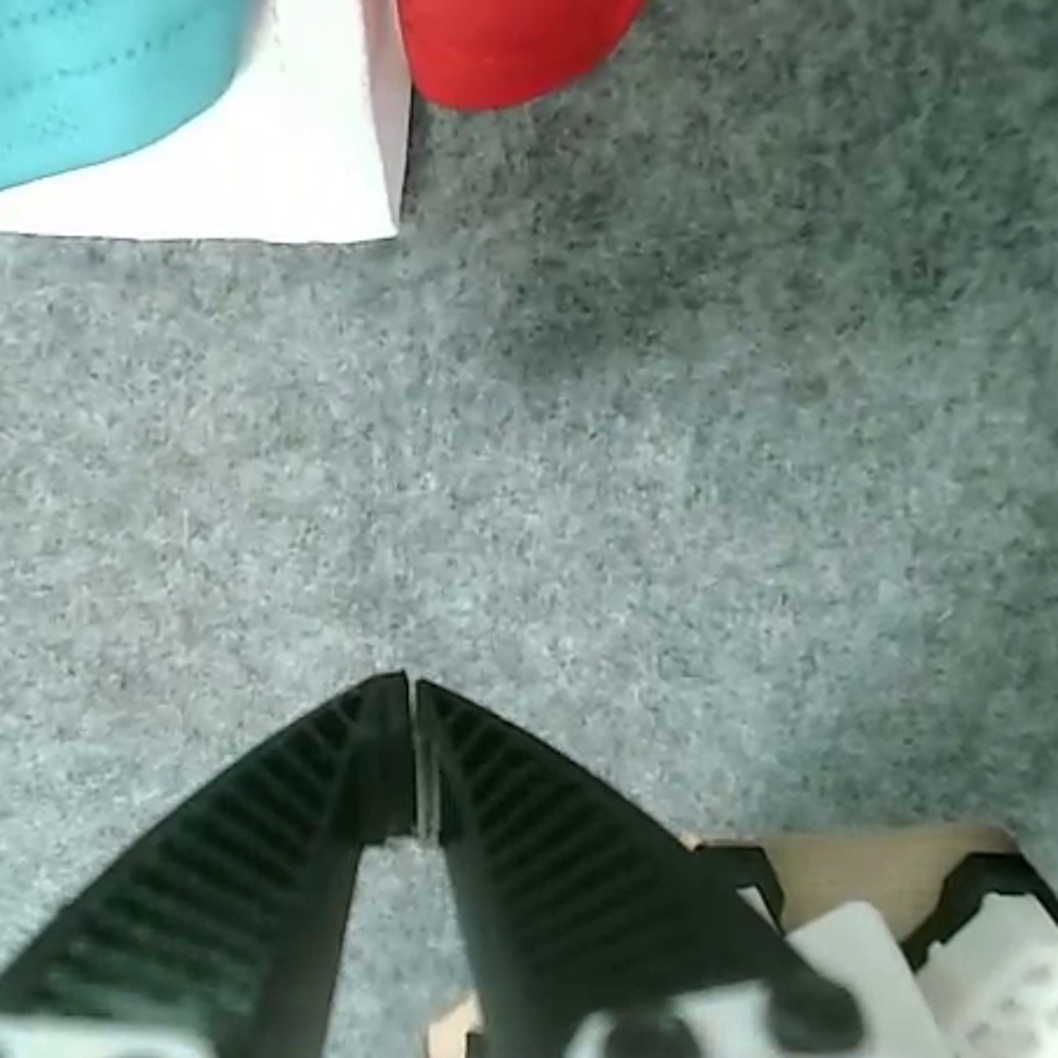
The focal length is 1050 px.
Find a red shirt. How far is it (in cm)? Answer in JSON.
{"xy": [512, 19], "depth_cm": 13.7}
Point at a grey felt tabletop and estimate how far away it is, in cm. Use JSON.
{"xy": [781, 426], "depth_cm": 17.4}
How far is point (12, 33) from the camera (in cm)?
11.8
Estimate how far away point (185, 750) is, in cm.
19.8
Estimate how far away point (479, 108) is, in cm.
15.4
